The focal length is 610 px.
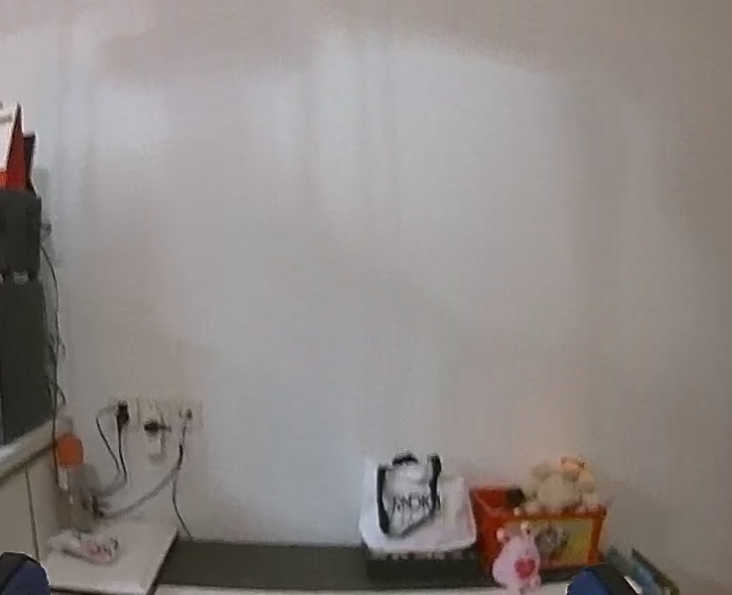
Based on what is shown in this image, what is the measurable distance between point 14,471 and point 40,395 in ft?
0.97

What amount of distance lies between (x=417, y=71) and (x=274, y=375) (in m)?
0.97

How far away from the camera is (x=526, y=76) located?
1.78 metres

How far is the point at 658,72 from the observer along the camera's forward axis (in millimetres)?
1836

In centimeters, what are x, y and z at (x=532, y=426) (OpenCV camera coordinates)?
(50.3, 37.4, 179.8)

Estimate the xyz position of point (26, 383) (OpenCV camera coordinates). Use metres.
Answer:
(-0.880, 0.204, 1.444)

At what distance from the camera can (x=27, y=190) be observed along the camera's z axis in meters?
1.48

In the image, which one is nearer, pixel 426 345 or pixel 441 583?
pixel 441 583

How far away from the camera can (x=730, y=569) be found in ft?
6.25

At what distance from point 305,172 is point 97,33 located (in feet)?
2.58

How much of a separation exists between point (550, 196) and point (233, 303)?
969 millimetres

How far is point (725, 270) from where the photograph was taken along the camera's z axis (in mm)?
1866

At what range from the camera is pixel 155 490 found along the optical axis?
5.468 ft

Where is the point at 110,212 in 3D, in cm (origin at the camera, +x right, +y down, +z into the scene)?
(-71.2, -25.8, 165.8)

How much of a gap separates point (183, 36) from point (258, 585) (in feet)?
5.08

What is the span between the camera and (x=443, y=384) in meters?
1.76

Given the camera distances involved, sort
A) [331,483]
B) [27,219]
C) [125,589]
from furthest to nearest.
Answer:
[331,483] → [27,219] → [125,589]

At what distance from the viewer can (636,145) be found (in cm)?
182.4

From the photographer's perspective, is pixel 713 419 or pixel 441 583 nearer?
pixel 441 583

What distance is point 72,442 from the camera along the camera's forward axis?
5.068 feet

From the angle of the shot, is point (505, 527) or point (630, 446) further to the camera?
point (630, 446)

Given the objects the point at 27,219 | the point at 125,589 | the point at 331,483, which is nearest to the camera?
the point at 125,589

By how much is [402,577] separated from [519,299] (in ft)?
2.78
